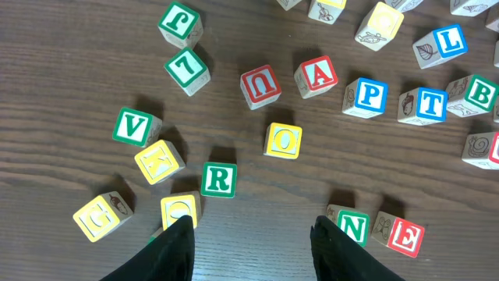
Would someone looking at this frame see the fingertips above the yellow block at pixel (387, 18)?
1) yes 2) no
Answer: 2
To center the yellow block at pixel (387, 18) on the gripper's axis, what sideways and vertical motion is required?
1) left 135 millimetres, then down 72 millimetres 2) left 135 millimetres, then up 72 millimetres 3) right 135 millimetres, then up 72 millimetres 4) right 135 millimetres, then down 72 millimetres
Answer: 3
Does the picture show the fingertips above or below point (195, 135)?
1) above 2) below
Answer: 2
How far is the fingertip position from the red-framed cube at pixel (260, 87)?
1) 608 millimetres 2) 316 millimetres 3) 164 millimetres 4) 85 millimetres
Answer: 3
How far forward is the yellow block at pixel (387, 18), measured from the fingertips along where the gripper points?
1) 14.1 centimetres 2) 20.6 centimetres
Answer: 2
